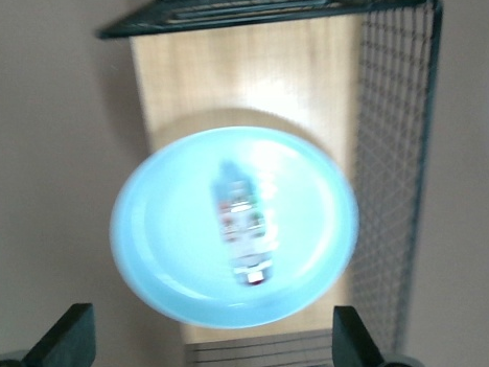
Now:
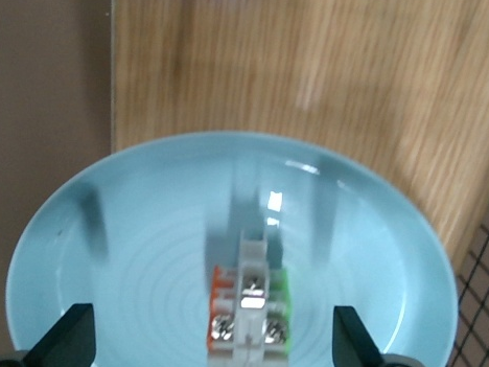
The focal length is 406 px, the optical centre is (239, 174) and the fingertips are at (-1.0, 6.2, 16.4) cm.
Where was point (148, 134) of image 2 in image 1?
[169, 139]
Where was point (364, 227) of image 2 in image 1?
[294, 164]
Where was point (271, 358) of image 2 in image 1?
[259, 236]
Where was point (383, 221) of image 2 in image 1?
[302, 157]
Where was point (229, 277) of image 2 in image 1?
[227, 203]
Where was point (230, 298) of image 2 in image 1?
[229, 211]
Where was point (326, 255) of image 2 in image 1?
[278, 183]
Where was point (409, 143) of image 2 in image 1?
[304, 114]
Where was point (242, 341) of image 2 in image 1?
[241, 230]
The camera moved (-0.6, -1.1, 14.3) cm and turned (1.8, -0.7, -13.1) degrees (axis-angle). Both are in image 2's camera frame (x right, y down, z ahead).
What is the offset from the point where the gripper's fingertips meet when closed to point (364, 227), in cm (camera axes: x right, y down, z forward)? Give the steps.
Same point in image 1: (294, 164)
Lens distortion: small
Corrected for the turn = (294, 164) rotated by (-1.8, 0.7, 13.1) degrees = (298, 190)
Parallax in x = 298 − 364 = -66 px
Pixels from centre = 298 − 239 = 59 px
Depth = (focal length × move right − pixels from centre × move ahead) ÷ parallax = (406 × (-0.6) − 59 × 14.3) ÷ (-66) = (-243.6 − 843.7) ÷ (-66) = -1087.3 ÷ (-66) = 16.5 cm
Right of the camera = (x − centre x) × depth ÷ focal length = (364 − 239) × 16.5 ÷ 406 = 5.1 cm
Down from the camera = (y − centre y) × depth ÷ focal length = (227 − 174) × 16.5 ÷ 406 = 2.2 cm
From the fingertips = (right, down, depth) − fingertips = (5.1, 2.2, 16.5) − (-1.0, 6.2, 16.4) = (6.1, -4.0, 0.1) cm
Between the fingers? no
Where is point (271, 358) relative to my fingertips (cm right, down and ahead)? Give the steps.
Same point in image 1: (259, 236)
Lens distortion: small
Corrected for the turn = (259, 236) rotated by (-1.8, 0.7, 13.1) degrees = (248, 253)
Parallax in y = 253 − 358 = -105 px
Pixels from centre = 253 − 174 = 79 px
Depth = (focal length × move down − pixels from centre × move ahead) ÷ parallax = (406 × (-1.1) − 79 × 14.3) ÷ (-105) = (-446.6 − 1129.7) ÷ (-105) = -1576.3 ÷ (-105) = 15.0 cm
Right of the camera = (x − centre x) × depth ÷ focal length = (271 − 239) × 15.0 ÷ 406 = 1.2 cm
Down from the camera = (y − centre y) × depth ÷ focal length = (358 − 174) × 15.0 ÷ 406 = 6.8 cm
From the fingertips = (right, down, depth) − fingertips = (1.2, 6.8, 15.0) − (-1.0, 6.2, 16.4) = (2.2, 0.6, -1.4) cm
Between the fingers? maybe
